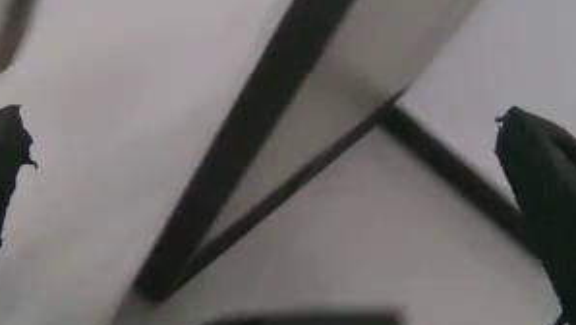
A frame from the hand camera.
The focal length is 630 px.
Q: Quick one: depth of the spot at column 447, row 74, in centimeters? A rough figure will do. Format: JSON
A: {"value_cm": 113}
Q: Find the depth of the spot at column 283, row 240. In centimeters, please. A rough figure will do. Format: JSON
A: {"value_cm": 99}
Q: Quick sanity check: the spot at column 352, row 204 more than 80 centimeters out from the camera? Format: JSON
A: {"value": true}
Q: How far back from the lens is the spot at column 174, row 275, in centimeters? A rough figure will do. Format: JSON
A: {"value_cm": 81}
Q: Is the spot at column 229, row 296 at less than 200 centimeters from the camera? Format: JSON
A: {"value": true}
